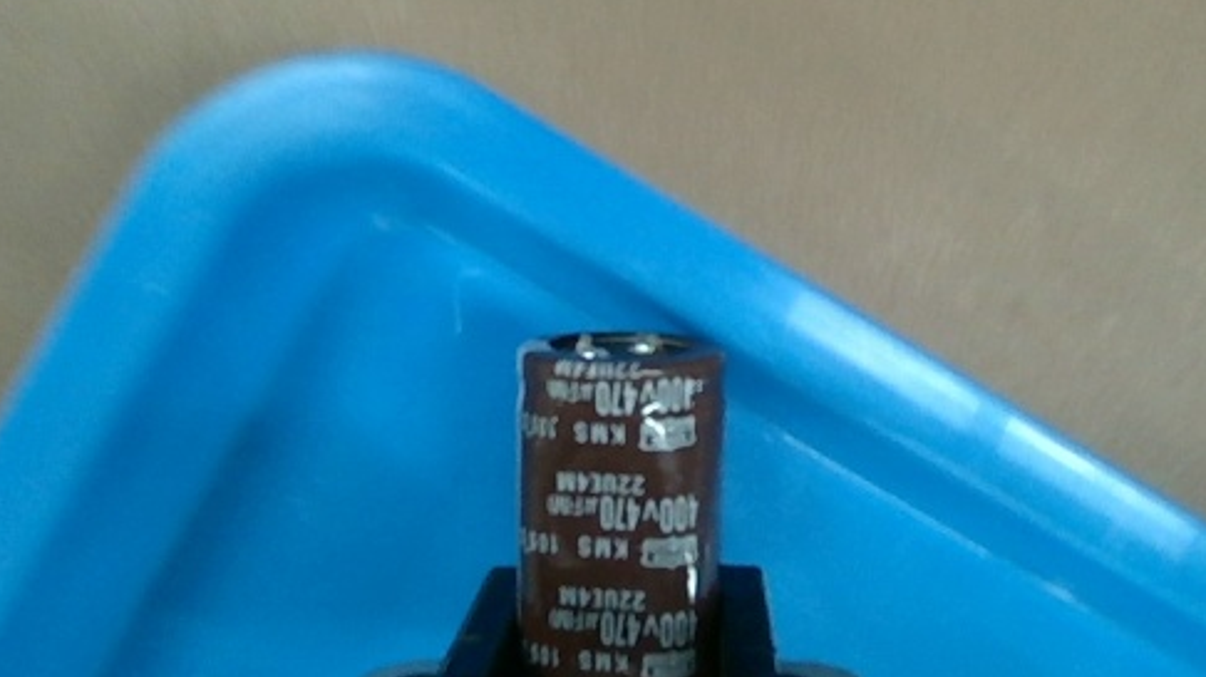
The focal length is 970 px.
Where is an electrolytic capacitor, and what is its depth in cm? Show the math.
Pixel: (614, 556)
Opposite edges: (520, 561), (716, 563)
Size in pixels = √((716 − 520)² + (563 − 561)²) = 196 px
True size ≈ 2.6 cm
Depth = focal length × true size ÷ size in pixels = 970 × 2.6 ÷ 196 = 12.9 cm
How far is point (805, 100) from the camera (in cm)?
16.8
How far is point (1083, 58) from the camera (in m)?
0.171
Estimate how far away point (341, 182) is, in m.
0.139
